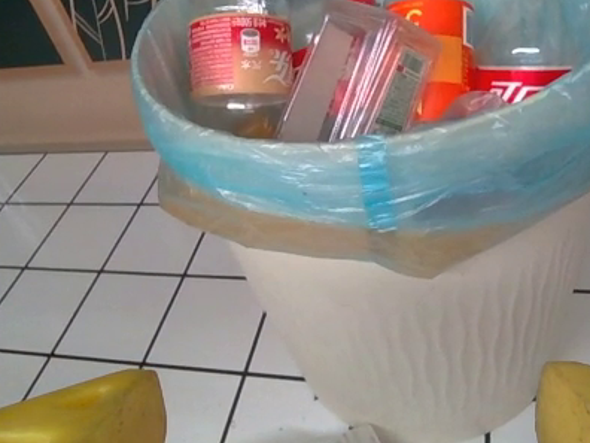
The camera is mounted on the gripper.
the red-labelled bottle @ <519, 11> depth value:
33.6 cm.
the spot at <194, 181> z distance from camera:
26.5 cm.
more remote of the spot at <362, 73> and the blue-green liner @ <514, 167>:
The spot at <362, 73>.
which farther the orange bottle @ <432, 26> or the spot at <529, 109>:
The orange bottle @ <432, 26>.
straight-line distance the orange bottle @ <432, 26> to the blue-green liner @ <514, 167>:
15.1 cm.
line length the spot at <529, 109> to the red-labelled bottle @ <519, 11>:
16.5 cm.
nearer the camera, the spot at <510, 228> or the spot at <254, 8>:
The spot at <510, 228>.
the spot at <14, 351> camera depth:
59.3 cm.
